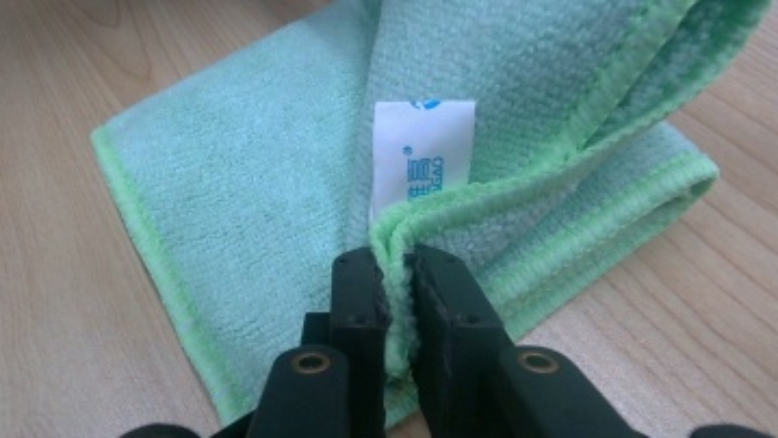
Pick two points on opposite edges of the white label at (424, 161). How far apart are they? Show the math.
Physical span ≈ 2.1 cm
Edge pixels: (373, 159), (469, 163)
Apparent span = √((469 − 373)² + (163 − 159)²) = 96 px
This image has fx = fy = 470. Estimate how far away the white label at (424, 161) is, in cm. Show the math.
Depth = focal length × physical span / apparent span = 470 × 2.1 / 96 = 10.3 cm
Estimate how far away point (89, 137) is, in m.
0.167
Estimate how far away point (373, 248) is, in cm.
10.1
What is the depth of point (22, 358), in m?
0.131
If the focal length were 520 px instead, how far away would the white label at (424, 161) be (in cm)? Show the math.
Depth = focal length × physical span / apparent span = 520 × 2.1 / 96 = 11.4 cm
